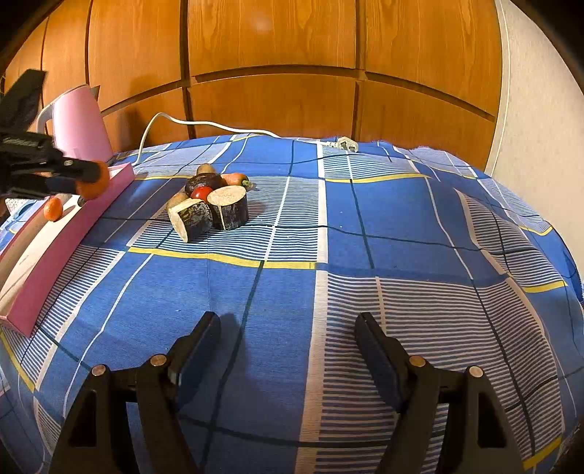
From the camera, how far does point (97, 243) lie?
0.172 m

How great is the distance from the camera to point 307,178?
26.6 cm

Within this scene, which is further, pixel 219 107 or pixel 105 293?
pixel 219 107

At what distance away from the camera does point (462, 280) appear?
140mm

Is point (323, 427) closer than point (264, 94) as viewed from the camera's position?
Yes

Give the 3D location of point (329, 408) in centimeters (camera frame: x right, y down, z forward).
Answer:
(1.8, 6.8, 8.1)

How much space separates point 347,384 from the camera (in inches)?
3.53

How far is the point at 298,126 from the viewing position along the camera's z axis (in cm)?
43.1

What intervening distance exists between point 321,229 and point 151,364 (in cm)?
15.6

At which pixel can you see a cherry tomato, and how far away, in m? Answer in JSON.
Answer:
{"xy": [201, 192], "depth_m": 0.199}

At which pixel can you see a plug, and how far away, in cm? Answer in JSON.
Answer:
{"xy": [347, 144], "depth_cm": 32.8}

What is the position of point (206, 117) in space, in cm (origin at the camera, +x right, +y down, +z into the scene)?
(-18.9, -32.0, 42.9)

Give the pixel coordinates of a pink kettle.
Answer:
(79, 122)

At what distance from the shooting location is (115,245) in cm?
17.0

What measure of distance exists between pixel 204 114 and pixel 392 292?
1.727ft

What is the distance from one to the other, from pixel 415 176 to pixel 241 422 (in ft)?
0.938

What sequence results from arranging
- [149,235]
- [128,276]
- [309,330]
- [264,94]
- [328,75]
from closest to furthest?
[309,330]
[128,276]
[149,235]
[328,75]
[264,94]

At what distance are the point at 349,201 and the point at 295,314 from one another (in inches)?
5.75

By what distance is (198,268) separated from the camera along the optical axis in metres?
0.150

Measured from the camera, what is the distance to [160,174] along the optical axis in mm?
298
